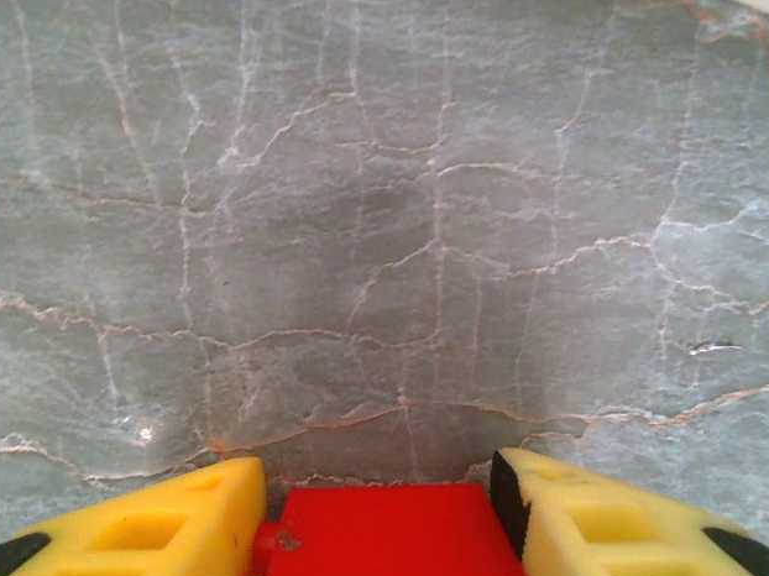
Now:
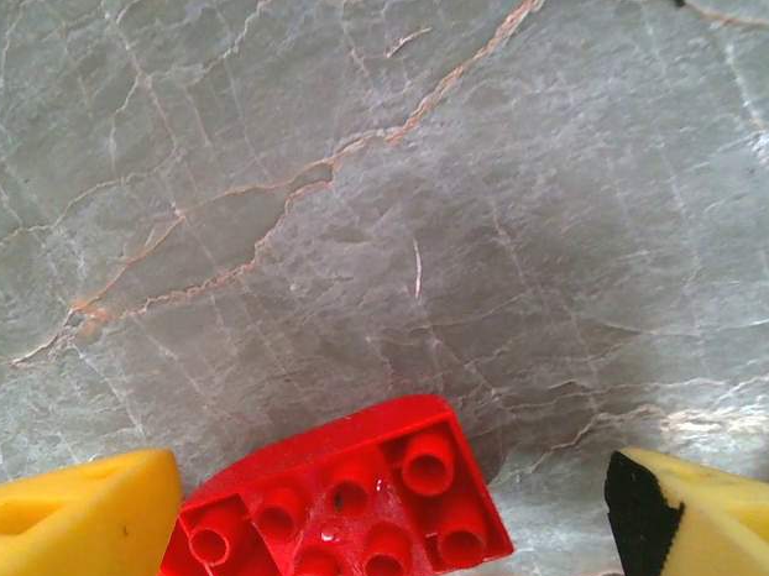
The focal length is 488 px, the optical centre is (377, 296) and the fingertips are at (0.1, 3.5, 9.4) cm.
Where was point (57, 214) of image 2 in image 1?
[247, 337]
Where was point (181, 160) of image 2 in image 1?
[434, 349]
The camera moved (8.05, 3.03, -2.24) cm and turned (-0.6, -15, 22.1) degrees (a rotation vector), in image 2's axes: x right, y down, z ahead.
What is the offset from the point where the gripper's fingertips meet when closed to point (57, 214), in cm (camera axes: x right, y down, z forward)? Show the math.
In image 1: (247, 337)
Lens distortion: small
With the camera's turn undone = (247, 337) rotated by (0.6, 15, -22.1) degrees = (398, 351)
Parallax in x = 398 - 57 = 341 px
Pixels from centre = 398 - 377 = 21 px
Depth = (focal length * move right - pixels from centre * move ahead) / parallax = (488 * 8.05 - 21 * (-2.24)) / 341 = (3928.4 - (-47.04)) / 341 = 3975.44 / 341 = 11.7 cm
Right of the camera = (x - centre x) * depth / focal length = (57 - 377) * 11.7 / 488 = -7.7 cm
Down from the camera = (y - centre y) * depth / focal length = (214 - 296) * 11.7 / 488 = -2.0 cm
Offset = (right, down, depth) - fingertips = (-7.7, -2.0, 11.7) - (0.1, 3.5, 9.4) = (-7.8, -5.5, 2.3) cm
Is that point where the fingertips would close? no
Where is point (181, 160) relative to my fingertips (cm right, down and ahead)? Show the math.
In image 1: (434, 349)
Lens distortion: small
With the camera's turn undone = (434, 349) rotated by (0.6, 15, -22.1) degrees = (584, 295)
Parallax in x = 584 - 181 = 403 px
Pixels from centre = 584 - 377 = 207 px
Depth = (focal length * move right - pixels from centre * move ahead) / parallax = (488 * 8.05 - 207 * (-2.24)) / 403 = (3928.4 - (-463.68)) / 403 = 4392.08 / 403 = 10.9 cm
Right of the camera = (x - centre x) * depth / focal length = (181 - 377) * 10.9 / 488 = -4.4 cm
Down from the camera = (y - centre y) * depth / focal length = (160 - 296) * 10.9 / 488 = -3.0 cm
Offset = (right, down, depth) - fingertips = (-4.4, -3.0, 10.9) - (0.1, 3.5, 9.4) = (-4.5, -6.5, 1.5) cm
Is that point where the fingertips would close? no
